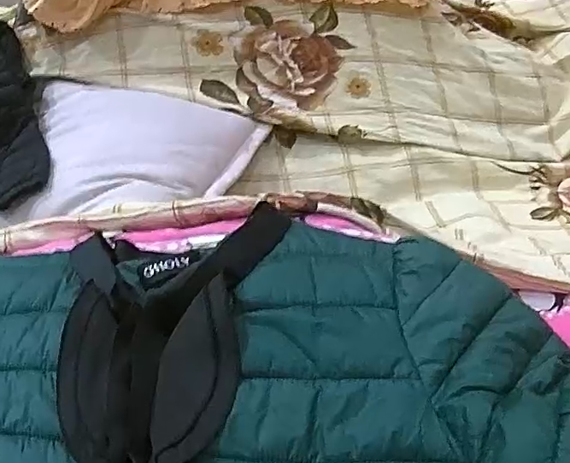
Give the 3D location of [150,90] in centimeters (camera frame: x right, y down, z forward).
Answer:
(-21.5, -25.2, 87.3)

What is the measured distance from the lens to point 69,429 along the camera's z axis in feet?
0.92

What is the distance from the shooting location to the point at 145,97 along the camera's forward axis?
0.85 m

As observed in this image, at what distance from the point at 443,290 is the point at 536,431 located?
0.407ft

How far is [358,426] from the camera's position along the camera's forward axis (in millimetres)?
289

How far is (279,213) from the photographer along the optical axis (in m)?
0.41

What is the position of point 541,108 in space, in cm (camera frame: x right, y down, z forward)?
(48.9, -27.1, 92.3)

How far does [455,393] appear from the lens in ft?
0.96

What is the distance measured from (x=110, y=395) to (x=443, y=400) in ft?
0.66

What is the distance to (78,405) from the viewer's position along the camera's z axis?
0.29 metres

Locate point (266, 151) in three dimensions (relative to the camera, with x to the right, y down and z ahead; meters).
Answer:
(-0.028, -0.137, 0.896)

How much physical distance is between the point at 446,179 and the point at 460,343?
23.72 inches

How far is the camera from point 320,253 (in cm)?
38.2

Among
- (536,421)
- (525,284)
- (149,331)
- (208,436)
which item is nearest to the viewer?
(536,421)

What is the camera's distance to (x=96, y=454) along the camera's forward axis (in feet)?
0.87

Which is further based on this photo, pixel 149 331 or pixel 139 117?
pixel 139 117

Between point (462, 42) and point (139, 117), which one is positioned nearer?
point (139, 117)

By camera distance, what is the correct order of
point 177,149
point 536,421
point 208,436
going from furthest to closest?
1. point 177,149
2. point 208,436
3. point 536,421

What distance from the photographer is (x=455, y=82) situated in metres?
0.91

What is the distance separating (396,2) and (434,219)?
1.337ft

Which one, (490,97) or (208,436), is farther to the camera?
(490,97)

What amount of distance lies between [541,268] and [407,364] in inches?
11.81

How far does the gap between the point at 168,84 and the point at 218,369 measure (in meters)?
0.69
